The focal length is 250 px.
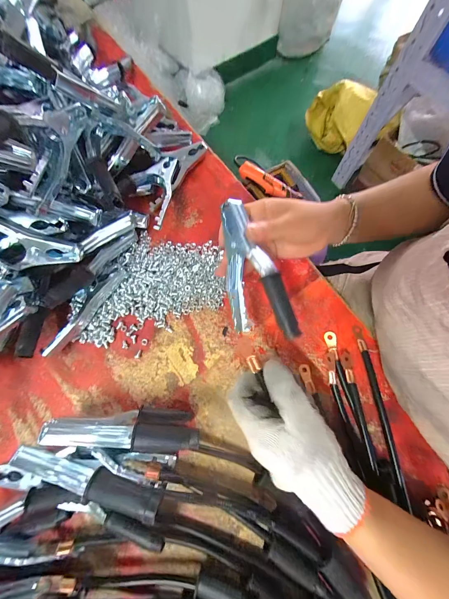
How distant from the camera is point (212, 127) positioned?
158.2 centimetres

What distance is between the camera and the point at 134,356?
322 mm

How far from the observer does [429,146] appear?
1.144m

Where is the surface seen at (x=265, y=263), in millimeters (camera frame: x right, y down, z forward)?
(38, -33, 232)

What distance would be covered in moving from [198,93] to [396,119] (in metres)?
0.967

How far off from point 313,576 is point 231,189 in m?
0.480

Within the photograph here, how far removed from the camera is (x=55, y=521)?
0.875ft

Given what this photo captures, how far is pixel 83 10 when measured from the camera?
556 millimetres

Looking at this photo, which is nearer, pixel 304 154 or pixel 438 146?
pixel 438 146

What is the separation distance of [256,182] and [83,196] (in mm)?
507

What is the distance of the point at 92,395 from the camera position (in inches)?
12.25

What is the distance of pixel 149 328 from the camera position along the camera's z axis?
0.333 metres

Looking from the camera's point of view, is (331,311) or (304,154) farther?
(304,154)

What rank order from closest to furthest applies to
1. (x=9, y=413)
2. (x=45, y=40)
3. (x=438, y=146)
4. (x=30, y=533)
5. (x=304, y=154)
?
(x=30, y=533) → (x=9, y=413) → (x=45, y=40) → (x=438, y=146) → (x=304, y=154)

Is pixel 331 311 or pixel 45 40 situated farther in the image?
pixel 45 40

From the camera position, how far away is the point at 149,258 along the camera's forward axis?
0.359 m

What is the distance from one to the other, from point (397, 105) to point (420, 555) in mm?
1349

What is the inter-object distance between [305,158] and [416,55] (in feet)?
1.999

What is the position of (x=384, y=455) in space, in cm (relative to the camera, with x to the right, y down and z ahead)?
(18.3, 17.8, 28.7)

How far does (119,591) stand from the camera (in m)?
0.251

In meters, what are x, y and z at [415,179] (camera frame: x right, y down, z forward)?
(0.220, -0.138, 0.289)

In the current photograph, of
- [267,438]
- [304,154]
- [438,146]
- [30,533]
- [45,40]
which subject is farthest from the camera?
[304,154]

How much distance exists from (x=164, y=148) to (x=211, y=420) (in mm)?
394
